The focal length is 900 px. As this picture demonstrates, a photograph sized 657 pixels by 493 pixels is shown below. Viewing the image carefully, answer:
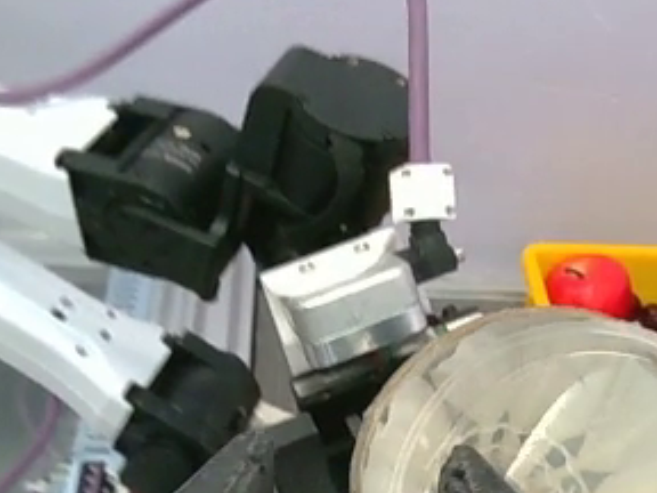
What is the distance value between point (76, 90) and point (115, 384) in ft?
1.127

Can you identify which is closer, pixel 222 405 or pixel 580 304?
pixel 222 405

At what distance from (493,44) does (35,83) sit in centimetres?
37.8

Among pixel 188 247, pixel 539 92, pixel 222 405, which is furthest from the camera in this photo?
pixel 539 92

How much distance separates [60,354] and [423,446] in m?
0.408

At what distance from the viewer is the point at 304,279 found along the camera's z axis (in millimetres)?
297

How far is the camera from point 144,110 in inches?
17.46

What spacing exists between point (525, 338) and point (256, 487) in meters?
0.060

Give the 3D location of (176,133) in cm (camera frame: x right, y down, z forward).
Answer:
(-7.1, -5.2, 43.5)

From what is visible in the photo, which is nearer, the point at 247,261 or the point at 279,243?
the point at 279,243

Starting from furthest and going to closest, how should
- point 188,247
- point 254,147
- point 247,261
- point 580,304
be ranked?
point 247,261 > point 580,304 > point 188,247 > point 254,147

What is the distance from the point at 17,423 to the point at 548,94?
51.1cm

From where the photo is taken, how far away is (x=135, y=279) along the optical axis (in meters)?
0.811

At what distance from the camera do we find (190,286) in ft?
1.407

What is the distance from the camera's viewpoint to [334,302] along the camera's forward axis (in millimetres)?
286

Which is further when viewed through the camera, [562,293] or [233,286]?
[233,286]

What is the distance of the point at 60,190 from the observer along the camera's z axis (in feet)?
1.397

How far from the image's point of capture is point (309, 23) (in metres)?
0.739

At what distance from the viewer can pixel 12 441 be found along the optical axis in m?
0.671

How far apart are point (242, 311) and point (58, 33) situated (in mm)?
268

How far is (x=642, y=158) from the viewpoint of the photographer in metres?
0.817

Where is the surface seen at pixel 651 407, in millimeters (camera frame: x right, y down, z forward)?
(57, 28, 154)

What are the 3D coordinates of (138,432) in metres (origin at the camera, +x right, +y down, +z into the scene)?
(-0.114, 0.112, 0.532)
